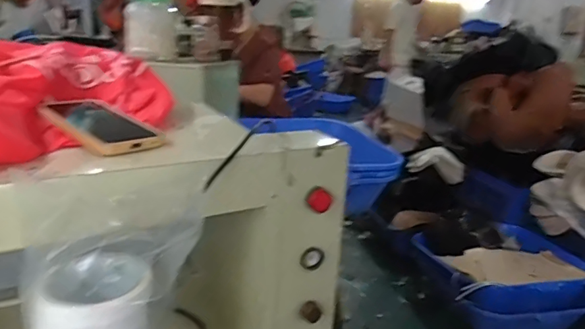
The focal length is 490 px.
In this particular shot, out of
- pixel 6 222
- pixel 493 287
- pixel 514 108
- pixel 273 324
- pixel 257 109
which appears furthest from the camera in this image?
pixel 514 108

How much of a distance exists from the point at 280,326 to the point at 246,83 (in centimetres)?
139.9

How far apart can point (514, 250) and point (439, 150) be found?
0.577m

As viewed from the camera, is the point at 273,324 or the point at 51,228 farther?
the point at 273,324

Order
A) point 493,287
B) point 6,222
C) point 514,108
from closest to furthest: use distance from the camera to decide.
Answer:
1. point 6,222
2. point 493,287
3. point 514,108

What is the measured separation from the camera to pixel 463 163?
2.402m

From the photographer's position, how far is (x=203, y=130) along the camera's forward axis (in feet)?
1.989

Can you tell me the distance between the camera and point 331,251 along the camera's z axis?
606 millimetres

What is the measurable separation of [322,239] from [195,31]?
94.5 cm

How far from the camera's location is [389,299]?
204.4cm

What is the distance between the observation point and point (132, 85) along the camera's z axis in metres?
0.677

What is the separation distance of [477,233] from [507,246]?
0.202 m

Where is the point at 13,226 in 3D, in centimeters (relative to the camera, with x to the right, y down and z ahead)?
(-22.9, 5.1, 40.2)

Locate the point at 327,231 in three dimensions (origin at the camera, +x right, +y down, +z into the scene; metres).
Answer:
(0.042, 0.080, 0.587)

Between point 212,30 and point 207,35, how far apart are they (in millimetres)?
20

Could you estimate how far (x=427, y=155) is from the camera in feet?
7.537

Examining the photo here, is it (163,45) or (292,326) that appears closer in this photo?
(292,326)

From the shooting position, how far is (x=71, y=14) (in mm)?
2570

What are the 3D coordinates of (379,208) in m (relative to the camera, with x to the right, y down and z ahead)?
(0.432, 0.220, 2.455)

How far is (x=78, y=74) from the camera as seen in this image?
677mm

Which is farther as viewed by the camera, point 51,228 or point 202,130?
point 202,130

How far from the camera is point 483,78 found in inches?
88.29

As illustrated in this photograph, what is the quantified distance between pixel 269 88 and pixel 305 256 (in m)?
1.423
